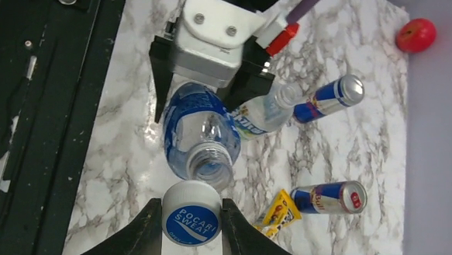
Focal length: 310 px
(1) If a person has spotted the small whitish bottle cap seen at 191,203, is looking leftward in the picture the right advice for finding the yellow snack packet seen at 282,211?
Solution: no
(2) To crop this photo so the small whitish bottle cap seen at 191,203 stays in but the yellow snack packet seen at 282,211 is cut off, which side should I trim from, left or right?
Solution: right
